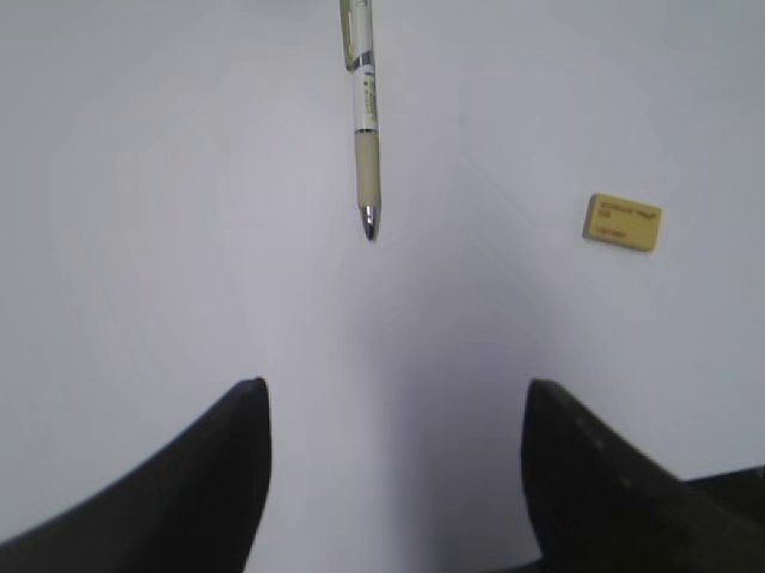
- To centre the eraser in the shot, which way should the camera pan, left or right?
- Right
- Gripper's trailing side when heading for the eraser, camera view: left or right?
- Left
